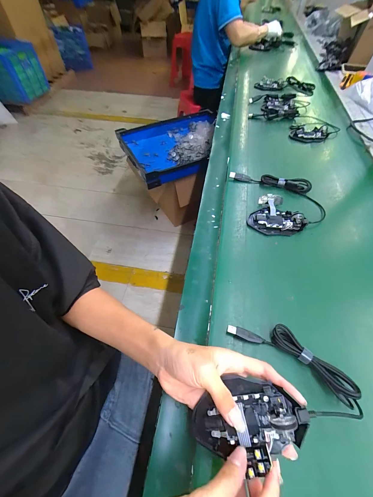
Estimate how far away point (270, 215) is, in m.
0.468
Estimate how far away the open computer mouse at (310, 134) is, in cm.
64.5
